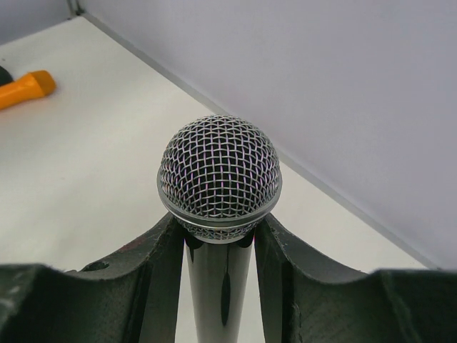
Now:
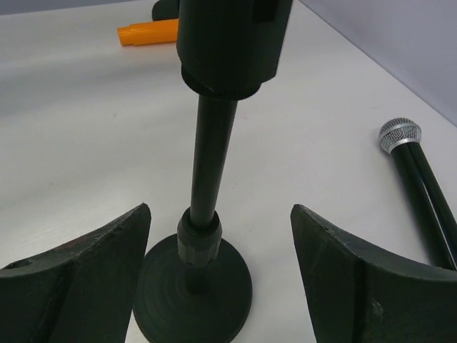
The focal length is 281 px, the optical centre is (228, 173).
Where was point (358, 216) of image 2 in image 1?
hidden
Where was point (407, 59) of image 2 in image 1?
[197, 78]
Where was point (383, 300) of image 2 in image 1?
on the gripper
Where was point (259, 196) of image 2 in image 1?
[81, 244]
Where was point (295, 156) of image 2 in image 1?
[108, 199]
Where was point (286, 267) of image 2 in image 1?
hidden
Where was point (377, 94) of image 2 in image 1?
[175, 118]
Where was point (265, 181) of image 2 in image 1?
[85, 230]
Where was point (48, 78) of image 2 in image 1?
out of view
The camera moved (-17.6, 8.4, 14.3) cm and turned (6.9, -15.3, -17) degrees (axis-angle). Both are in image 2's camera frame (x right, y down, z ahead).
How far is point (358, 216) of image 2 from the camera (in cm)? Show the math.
Same point in image 1: hidden, so can't triangulate
Depth ≈ 32.9 cm
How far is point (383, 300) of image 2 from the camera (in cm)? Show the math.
Same point in image 1: it moves with the camera, so can't triangulate
Depth ≈ 6.4 cm
